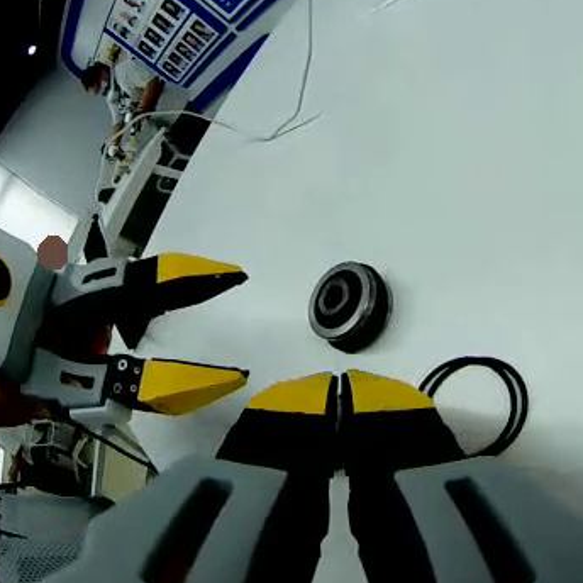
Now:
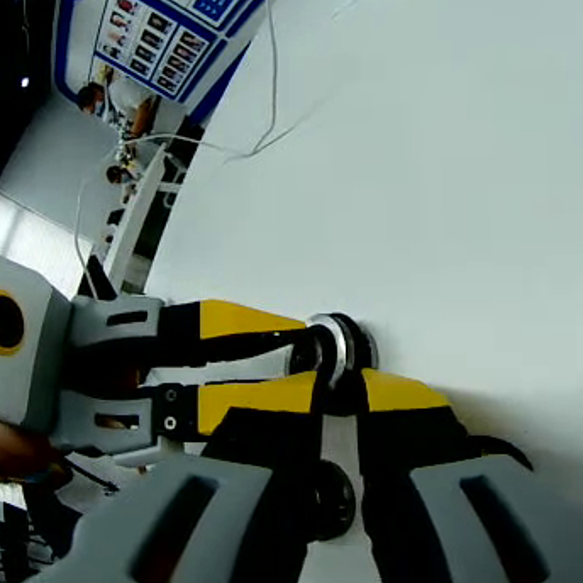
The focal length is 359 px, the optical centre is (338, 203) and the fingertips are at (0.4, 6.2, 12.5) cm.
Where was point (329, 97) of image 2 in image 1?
[355, 91]
